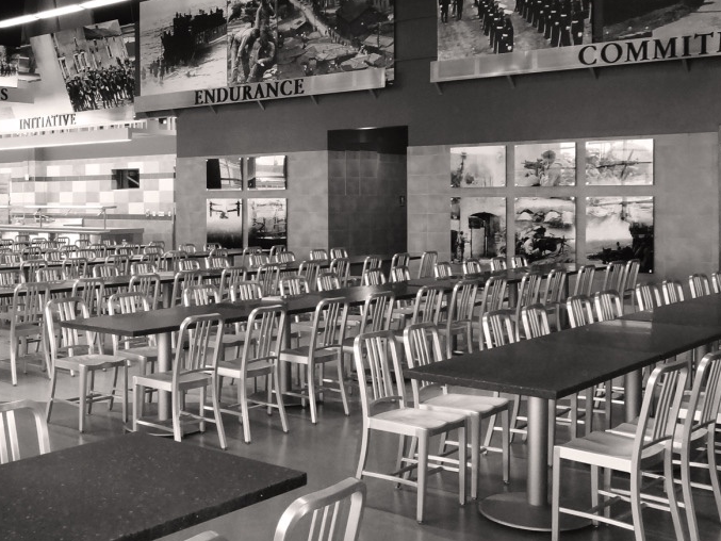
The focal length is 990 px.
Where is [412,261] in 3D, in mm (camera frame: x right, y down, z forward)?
(730, -124, 14437)

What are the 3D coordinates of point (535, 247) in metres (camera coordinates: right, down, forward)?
(2.29, -0.29, 13.56)

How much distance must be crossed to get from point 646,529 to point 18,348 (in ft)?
21.6

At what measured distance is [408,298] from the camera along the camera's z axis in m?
9.07

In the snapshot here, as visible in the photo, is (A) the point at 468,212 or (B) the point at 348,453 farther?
(A) the point at 468,212

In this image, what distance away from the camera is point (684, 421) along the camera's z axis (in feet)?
14.6

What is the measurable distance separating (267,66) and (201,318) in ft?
32.5

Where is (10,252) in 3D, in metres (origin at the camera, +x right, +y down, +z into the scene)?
(-4.85, -0.26, 13.36)

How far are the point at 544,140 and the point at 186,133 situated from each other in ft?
20.5

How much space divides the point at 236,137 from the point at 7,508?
13999 mm

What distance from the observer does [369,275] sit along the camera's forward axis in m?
10.0

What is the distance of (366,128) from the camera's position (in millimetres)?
14964

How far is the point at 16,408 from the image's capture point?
2.97 metres

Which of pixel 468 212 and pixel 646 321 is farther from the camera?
pixel 468 212

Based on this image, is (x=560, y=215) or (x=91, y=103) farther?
(x=91, y=103)

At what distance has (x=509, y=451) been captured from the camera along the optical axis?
5.25 metres

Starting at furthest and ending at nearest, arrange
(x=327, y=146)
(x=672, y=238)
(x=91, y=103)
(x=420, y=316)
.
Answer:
(x=91, y=103)
(x=327, y=146)
(x=672, y=238)
(x=420, y=316)

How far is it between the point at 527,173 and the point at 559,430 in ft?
24.6

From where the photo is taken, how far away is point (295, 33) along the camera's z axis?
587 inches

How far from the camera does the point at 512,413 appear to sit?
571 cm

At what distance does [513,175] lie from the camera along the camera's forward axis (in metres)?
13.7

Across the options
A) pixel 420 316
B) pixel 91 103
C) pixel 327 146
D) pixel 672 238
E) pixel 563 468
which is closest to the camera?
pixel 563 468

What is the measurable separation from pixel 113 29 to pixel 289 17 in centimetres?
438
